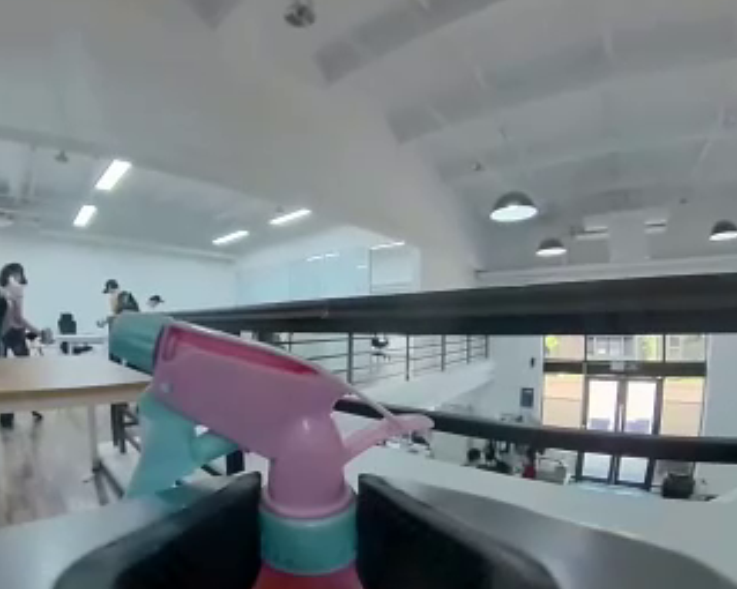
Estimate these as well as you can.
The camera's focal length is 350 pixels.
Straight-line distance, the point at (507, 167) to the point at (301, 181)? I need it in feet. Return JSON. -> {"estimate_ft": 12.1}
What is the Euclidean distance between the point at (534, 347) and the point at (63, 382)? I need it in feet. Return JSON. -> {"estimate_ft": 25.8}
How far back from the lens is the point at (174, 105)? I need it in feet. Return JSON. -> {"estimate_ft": 8.3}
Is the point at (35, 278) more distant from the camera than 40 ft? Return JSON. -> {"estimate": false}
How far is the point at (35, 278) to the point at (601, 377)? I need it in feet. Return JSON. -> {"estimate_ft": 38.0}
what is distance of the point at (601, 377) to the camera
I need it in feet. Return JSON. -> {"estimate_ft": 21.7}
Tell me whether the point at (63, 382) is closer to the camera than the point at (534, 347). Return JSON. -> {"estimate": true}
